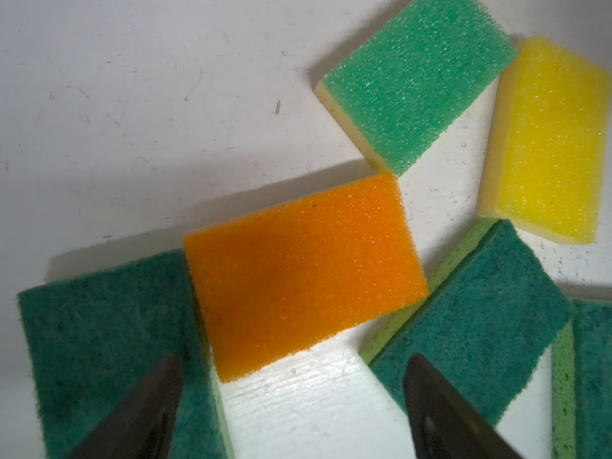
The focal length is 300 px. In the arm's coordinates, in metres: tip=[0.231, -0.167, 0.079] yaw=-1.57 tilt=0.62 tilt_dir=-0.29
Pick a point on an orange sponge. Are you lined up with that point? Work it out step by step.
Orange sponge: at (304, 273)
Where the gripper would land if it went straight down: (265, 323)
Error right in the picture ≈ 0.019 m
Error up in the picture ≈ 0.022 m
Picture right, in the arm's axes = (cos(yaw), sin(yaw)) = (cos(-1.57), sin(-1.57)) = (0.001, -1.000)
Picture up, in the arm's axes = (-sin(yaw), cos(yaw)) = (1.000, 0.001)
Move = error right * picture right + error up * picture up = 0.019 * (0.001, -1.000) + 0.022 * (1.000, 0.001) = (0.022, -0.019) m
New position = tip + move = (0.231, -0.167) + (0.022, -0.019) = (0.253, -0.186) m
Distance to move = sqrt(0.022^2 + (-0.019)^2) = 0.029 m
Lined up (within 0.02 m)? 0.029 >= 0.02, so no
